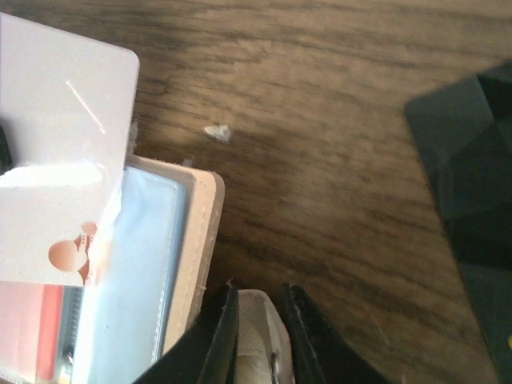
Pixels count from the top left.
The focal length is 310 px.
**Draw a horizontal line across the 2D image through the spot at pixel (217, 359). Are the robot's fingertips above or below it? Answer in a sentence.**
In the 2D image, the robot's fingertips are above the spot at pixel (217, 359).

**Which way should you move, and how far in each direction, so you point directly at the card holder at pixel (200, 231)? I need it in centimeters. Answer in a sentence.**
For the TCP to aim directly at the card holder at pixel (200, 231), the required in-plane correction is 1.6 cm to the left and 2.6 cm up.

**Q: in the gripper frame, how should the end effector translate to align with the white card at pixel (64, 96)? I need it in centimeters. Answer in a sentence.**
The sideways and vertical offset from the gripper's axis to the white card at pixel (64, 96) is 5.8 cm to the left and 5.9 cm up.

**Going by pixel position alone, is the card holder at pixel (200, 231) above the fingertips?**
Yes.

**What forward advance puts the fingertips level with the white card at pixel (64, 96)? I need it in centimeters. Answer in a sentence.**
The gripper's remaining advance to be level with the white card at pixel (64, 96) is 2.2 cm.

